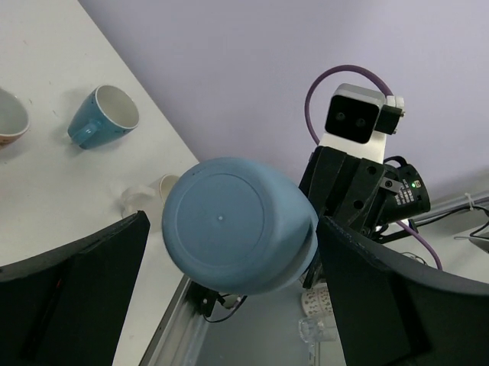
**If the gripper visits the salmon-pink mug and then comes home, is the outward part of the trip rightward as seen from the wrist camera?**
no

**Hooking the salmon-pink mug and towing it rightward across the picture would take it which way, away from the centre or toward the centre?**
toward the centre

